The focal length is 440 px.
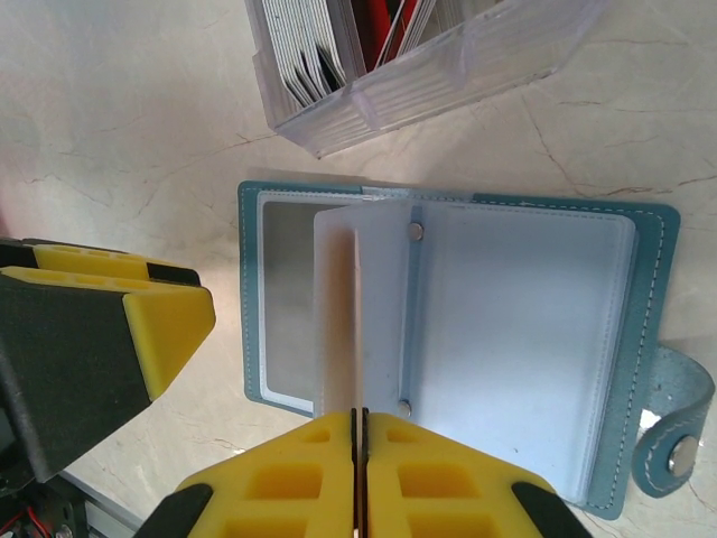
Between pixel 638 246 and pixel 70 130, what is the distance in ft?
0.970

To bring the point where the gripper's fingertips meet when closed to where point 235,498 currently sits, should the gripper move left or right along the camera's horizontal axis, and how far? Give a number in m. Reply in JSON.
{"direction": "left", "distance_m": 0.018}

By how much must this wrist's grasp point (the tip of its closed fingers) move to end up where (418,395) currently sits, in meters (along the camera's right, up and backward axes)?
(0.024, -0.013, -0.077)

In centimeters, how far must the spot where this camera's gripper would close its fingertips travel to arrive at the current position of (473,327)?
7.4

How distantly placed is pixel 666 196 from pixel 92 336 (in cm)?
16.9

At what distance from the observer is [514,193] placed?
0.475ft

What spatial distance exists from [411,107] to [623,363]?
10.6 centimetres

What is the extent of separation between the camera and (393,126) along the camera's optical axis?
0.160m

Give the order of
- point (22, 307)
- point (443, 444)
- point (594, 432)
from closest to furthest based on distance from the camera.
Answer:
point (443, 444) → point (22, 307) → point (594, 432)

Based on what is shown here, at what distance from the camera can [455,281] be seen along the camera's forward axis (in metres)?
0.154

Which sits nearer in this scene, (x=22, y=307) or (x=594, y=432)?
(x=22, y=307)

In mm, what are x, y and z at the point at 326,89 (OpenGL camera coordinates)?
(-7, 47, -115)

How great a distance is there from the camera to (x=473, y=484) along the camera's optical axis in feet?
0.206

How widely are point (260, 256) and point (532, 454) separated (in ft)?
0.441

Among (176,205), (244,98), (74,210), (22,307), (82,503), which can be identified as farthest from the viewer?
(82,503)

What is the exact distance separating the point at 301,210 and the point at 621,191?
0.371 ft

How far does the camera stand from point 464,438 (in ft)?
0.539

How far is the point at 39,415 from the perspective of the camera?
121mm

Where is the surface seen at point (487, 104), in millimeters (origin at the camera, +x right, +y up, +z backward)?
(44, 54, -144)

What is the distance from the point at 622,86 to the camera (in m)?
0.125

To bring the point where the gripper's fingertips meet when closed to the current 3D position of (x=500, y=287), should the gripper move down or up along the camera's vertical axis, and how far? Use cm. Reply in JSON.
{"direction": "up", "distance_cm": 2.9}

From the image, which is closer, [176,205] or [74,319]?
[74,319]

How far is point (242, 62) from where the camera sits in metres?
0.188

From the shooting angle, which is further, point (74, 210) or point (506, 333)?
point (74, 210)

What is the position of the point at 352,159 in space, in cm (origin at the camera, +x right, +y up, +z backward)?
(0.0, 4.3, -17.2)

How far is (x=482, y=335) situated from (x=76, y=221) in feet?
0.843

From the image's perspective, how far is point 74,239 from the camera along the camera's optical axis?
0.281 m
